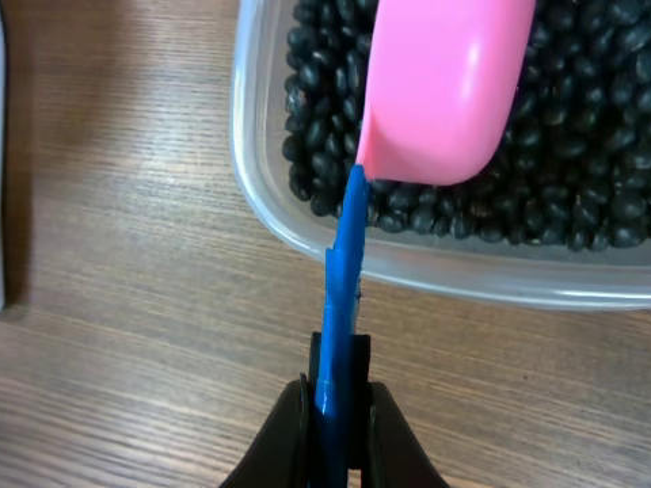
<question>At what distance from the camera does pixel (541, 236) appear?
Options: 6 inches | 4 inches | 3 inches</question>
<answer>6 inches</answer>
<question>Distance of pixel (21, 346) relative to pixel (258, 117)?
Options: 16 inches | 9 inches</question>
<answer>9 inches</answer>
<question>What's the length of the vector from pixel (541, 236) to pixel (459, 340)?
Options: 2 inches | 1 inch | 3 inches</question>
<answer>3 inches</answer>
